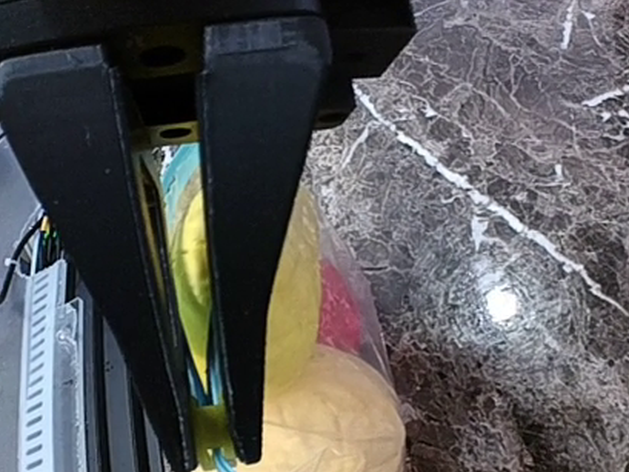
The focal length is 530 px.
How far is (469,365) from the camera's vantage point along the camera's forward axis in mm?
224

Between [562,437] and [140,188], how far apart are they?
0.191m

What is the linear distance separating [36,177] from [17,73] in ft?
0.053

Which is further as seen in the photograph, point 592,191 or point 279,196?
point 592,191

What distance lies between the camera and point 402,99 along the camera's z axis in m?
0.337

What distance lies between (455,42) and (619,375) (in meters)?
0.251

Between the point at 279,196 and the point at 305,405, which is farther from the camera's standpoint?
the point at 305,405

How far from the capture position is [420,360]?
0.235 meters

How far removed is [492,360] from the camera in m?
0.220

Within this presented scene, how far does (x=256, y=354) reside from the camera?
3.46 inches

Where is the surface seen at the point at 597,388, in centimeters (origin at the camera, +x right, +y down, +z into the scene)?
(11.9, 6.2, 19.3)

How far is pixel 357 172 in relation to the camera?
31.8 centimetres

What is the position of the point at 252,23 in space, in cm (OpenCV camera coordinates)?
(-0.9, -3.2, 7.5)

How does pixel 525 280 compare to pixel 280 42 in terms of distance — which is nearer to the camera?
pixel 280 42

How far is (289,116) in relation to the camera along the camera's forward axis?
7.8cm

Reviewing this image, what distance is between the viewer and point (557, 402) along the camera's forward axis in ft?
0.648

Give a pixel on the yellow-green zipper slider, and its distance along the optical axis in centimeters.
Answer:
[206,425], 9.7 centimeters
